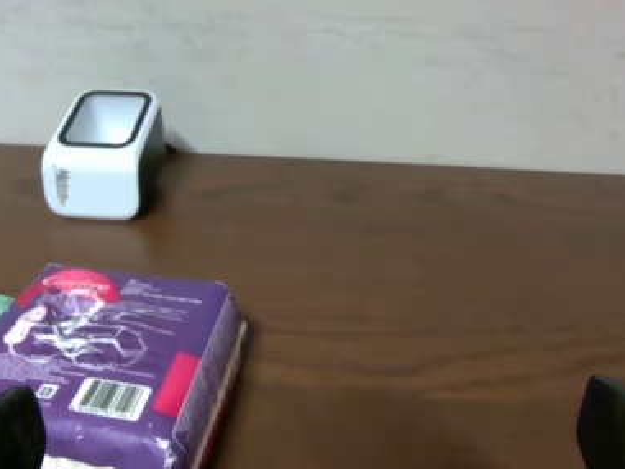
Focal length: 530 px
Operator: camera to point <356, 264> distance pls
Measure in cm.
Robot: 42.4cm.
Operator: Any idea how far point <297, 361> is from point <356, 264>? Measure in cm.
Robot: 11.5cm.
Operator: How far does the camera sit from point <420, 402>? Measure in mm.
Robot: 307mm.
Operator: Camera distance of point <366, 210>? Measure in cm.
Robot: 49.8cm.
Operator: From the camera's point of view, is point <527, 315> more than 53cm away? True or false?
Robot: False.
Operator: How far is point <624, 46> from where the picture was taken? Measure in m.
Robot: 0.510m.
